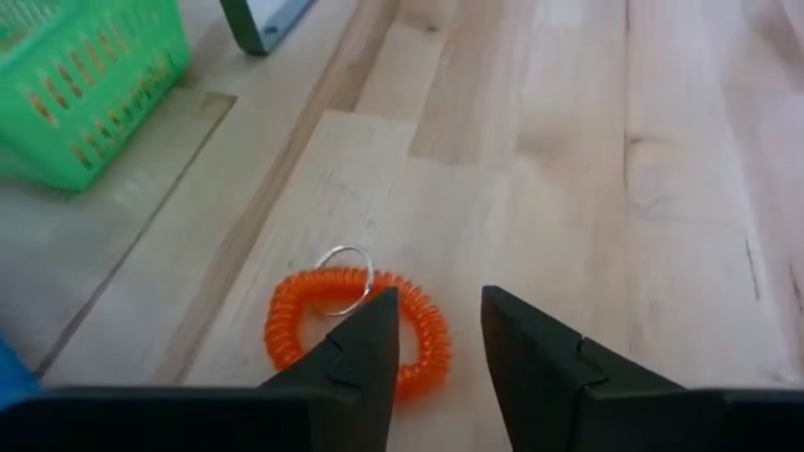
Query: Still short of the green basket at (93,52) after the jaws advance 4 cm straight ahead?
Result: yes
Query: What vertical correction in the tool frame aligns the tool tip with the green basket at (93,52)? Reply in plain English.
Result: Nudge it 6.6 cm up.
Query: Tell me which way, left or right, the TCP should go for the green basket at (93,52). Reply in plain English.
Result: Pretty sure it's left.
